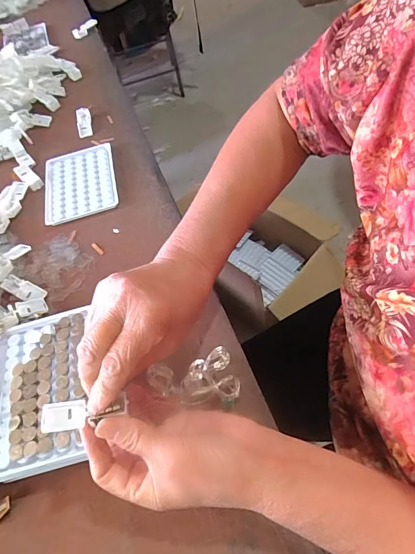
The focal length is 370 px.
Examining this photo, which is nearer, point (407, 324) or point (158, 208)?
point (407, 324)

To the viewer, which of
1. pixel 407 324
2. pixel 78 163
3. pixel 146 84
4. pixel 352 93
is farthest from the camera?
pixel 146 84

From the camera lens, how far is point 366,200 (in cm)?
31.3

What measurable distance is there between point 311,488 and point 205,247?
18.7 centimetres

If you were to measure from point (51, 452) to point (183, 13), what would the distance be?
8.834 ft

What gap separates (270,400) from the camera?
55.4cm

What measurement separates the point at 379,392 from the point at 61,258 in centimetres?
35.3

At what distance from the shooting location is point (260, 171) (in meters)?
0.35

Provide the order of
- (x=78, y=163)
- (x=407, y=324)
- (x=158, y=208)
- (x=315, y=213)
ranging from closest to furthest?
(x=407, y=324) < (x=158, y=208) < (x=78, y=163) < (x=315, y=213)

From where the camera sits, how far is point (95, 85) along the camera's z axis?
0.63m

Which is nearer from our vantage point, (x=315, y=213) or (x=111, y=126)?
(x=111, y=126)

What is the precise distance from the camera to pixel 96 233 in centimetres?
44.6

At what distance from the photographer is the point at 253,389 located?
12.41 inches

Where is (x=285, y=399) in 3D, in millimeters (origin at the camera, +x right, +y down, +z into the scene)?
(117, 182, 555)

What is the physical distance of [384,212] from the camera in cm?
27.7

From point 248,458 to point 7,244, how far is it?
378 millimetres

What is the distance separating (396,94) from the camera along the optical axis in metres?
0.24

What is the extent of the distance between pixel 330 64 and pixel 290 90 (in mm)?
59

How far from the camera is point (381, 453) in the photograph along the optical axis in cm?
34.4

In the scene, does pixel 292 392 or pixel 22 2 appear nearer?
pixel 292 392

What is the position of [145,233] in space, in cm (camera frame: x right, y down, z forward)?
(-7.3, -5.1, 43.8)

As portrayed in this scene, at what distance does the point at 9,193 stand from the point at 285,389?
1.569 feet

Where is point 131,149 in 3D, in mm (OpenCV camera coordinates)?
(-108, -183, 532)
